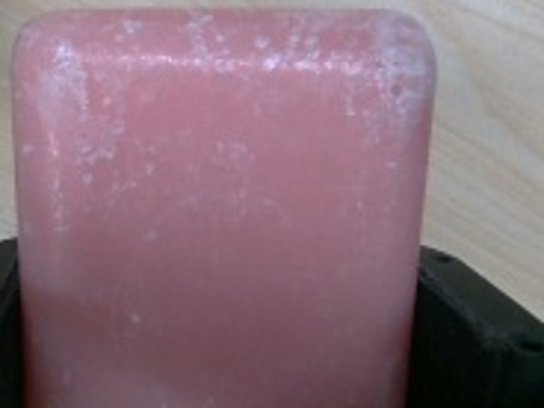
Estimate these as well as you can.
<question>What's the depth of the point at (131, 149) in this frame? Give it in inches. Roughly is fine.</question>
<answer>Approximately 3 inches</answer>
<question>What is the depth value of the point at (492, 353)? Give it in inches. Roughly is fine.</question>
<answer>Approximately 3 inches</answer>
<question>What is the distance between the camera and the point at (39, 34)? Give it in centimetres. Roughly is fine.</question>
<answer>Approximately 7 centimetres</answer>
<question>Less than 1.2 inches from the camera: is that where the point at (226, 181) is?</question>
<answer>No</answer>
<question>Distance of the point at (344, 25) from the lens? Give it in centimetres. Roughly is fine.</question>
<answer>Approximately 8 centimetres</answer>
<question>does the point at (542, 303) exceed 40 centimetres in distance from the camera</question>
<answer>No</answer>
